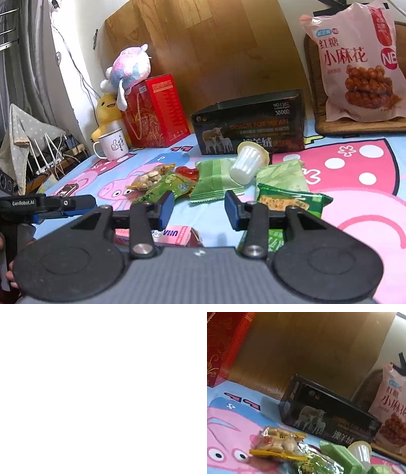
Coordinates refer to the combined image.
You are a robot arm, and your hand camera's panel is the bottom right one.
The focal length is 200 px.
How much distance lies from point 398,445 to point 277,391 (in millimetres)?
397

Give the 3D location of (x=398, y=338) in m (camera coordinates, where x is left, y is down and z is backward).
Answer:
(-0.295, -0.190, -0.588)

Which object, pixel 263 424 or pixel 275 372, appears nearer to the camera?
pixel 263 424

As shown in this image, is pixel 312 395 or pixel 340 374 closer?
pixel 312 395

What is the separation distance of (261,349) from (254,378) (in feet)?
0.267

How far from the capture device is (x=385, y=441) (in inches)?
21.48

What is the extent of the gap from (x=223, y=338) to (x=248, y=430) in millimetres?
201

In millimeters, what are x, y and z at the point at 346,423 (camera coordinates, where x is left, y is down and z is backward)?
(-80, 59, -388)

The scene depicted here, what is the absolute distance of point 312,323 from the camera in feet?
1.645

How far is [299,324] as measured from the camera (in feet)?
1.631

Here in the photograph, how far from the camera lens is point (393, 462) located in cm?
47.2

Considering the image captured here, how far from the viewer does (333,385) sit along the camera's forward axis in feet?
1.881

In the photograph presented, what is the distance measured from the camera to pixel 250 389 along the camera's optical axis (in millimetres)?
472

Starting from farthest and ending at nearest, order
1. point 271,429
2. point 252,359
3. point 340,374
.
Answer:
point 340,374 → point 252,359 → point 271,429

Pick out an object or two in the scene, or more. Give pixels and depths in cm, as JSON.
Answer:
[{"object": "pale green pack", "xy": [343, 463], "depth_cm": 27.6}, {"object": "white jelly cup", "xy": [359, 453], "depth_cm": 31.5}, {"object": "open dark box", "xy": [328, 419], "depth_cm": 37.7}, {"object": "big pink snack bag", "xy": [399, 414], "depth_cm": 54.3}, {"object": "peanut bag", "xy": [280, 443], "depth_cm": 23.1}]

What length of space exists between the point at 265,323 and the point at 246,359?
10.5 cm

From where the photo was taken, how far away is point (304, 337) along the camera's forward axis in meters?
0.509

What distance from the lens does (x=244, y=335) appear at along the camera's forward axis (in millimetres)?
427
